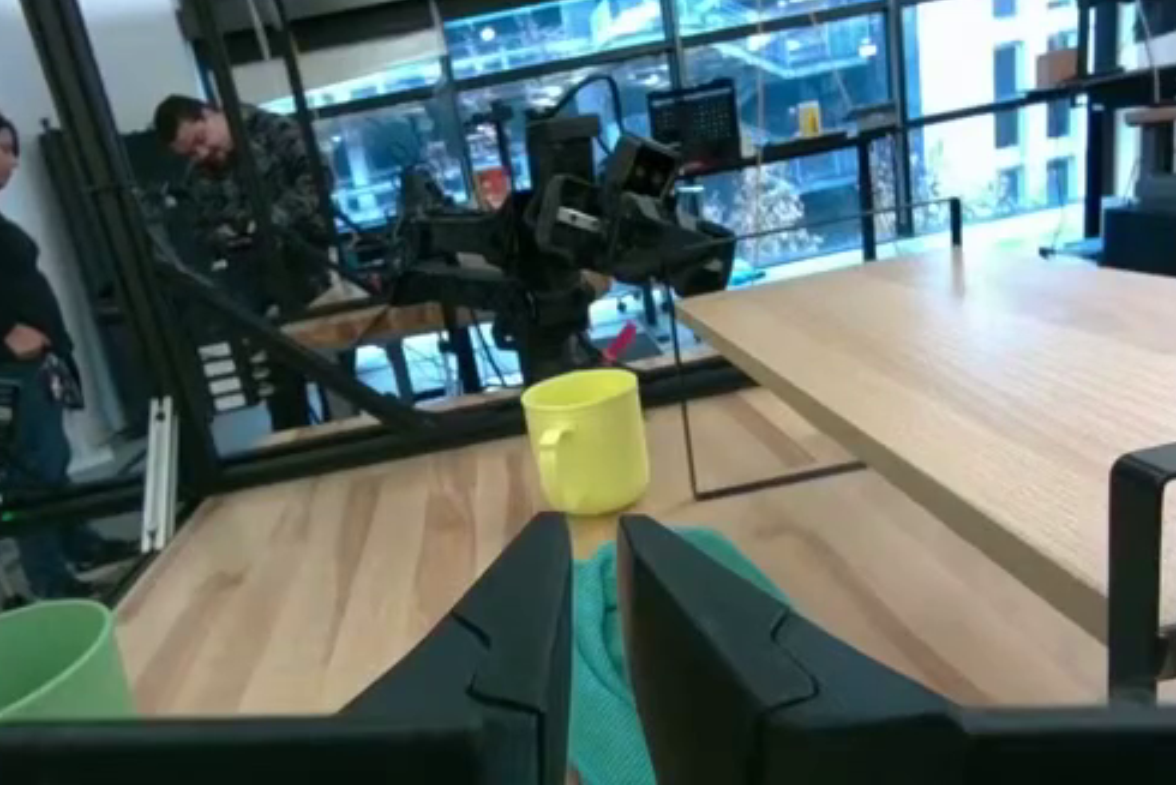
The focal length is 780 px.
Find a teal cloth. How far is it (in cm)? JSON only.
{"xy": [606, 742], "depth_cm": 31.3}
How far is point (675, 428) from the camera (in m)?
0.720
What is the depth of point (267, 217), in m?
2.404
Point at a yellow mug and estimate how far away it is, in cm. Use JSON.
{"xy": [584, 426], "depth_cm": 54.3}
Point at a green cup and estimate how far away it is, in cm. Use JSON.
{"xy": [20, 668], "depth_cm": 29.6}
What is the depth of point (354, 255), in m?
2.608
